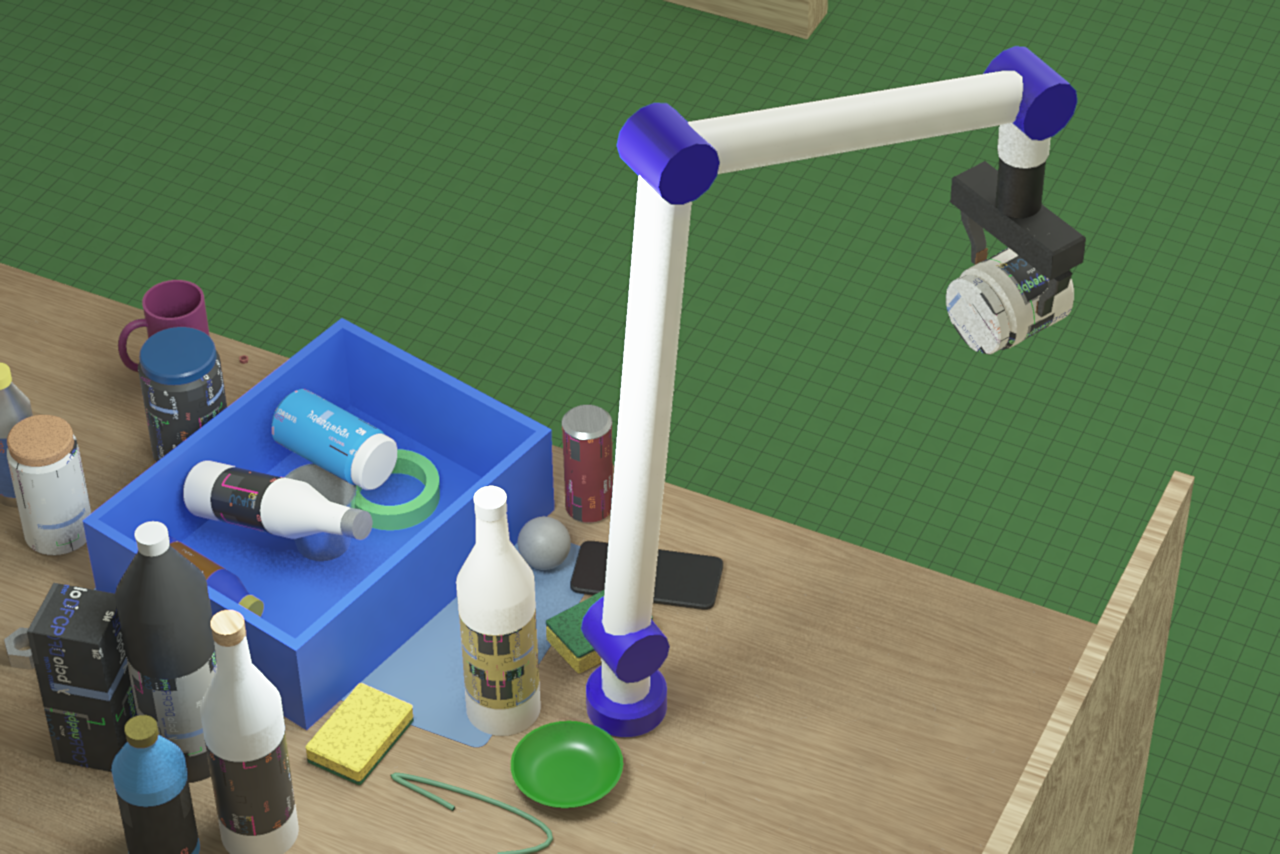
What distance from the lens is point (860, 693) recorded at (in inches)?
118.52

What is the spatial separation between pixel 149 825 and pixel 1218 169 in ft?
8.636

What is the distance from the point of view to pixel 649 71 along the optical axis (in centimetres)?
506.8

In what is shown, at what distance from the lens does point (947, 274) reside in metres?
4.664

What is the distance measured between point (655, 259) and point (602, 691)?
1.856 ft

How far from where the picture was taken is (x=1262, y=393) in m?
4.452

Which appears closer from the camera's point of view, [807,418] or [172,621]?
[172,621]

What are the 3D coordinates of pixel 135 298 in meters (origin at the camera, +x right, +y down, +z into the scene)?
(-0.798, -0.203, 4.641)

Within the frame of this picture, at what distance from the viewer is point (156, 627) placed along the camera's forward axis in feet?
9.107

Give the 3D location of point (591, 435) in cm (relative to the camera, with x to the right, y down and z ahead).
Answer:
(-5.1, 0.9, 310.3)

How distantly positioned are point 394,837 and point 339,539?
0.388 meters

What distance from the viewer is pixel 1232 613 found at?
13.517 feet

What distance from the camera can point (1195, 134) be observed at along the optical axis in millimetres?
4922

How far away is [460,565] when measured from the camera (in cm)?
309.2

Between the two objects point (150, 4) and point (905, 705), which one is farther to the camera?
point (150, 4)

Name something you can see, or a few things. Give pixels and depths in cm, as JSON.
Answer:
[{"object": "bottle", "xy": [168, 642], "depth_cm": 279.1}]

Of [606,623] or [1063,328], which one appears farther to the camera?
[1063,328]

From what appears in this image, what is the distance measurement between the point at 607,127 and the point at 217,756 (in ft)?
7.753
